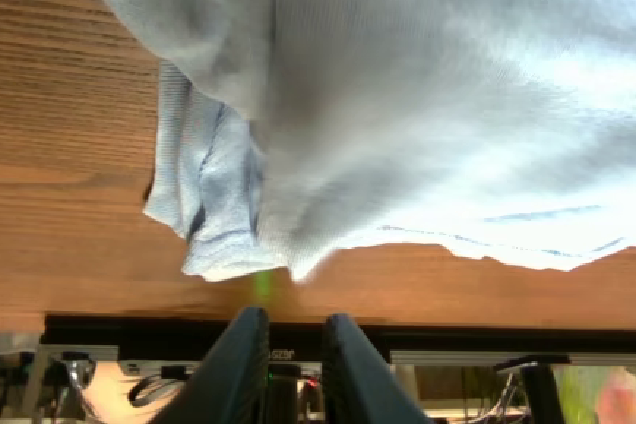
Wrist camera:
left-right and up-down from the tool axis to the cloth at <470, 63> (meters): 0.038 right, 0.046 up
axial distance tip to the cloth at <470, 63> (meters): 0.032
